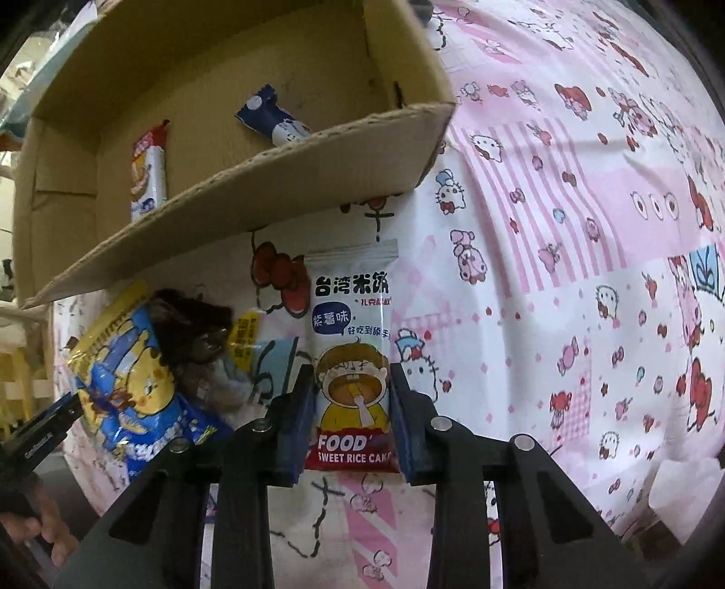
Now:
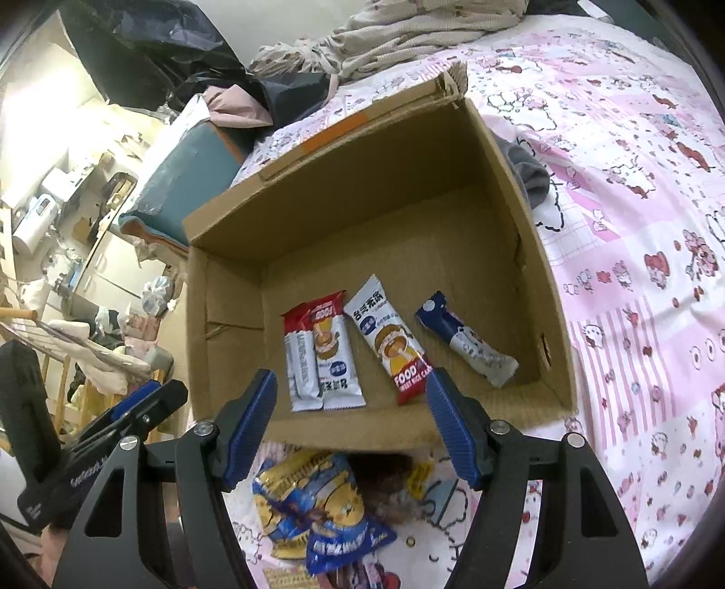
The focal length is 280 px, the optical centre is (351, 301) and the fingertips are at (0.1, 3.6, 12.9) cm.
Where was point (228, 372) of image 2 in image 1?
[51, 244]
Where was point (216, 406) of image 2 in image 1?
[39, 284]
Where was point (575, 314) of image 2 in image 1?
[460, 120]
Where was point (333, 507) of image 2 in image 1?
[136, 387]
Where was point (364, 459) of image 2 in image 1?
[169, 315]
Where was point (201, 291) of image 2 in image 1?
[33, 160]
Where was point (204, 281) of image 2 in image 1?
[37, 148]
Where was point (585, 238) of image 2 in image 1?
[473, 56]
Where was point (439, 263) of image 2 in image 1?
[275, 66]
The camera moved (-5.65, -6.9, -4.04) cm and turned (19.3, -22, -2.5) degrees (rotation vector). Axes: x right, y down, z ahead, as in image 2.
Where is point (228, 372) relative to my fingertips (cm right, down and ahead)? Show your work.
Same point in image 1: (51, 244)
Lens distortion: too large to triangulate
Depth ≈ 25.5 cm
Right of the camera ≈ -12.3 cm
Down from the camera ≈ 7.1 cm
Offset = (right, down, depth) - fingertips = (-12.3, 7.1, 25.5) - (0.1, 3.6, 12.9) = (-12.4, 3.5, 12.6) cm
Between the fingers? no
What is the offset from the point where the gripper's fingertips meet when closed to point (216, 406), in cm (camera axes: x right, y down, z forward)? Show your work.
Same point in image 1: (39, 284)
Lens distortion: too large to triangulate
Depth ≈ 23.0 cm
Right of the camera ≈ -12.8 cm
Down from the camera ≈ 9.9 cm
Offset = (right, down, depth) - fingertips = (-12.8, 9.9, 23.0) - (0.1, 3.6, 12.9) = (-12.9, 6.3, 10.1) cm
Between the fingers? no
